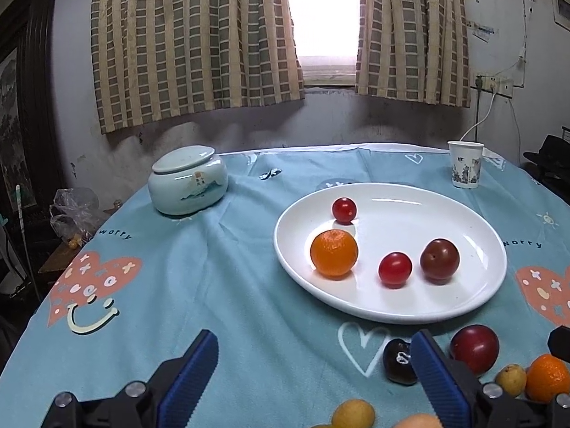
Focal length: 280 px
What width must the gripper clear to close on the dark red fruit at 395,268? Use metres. 0.029m
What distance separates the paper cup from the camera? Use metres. 0.425m
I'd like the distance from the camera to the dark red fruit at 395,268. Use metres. 0.245m
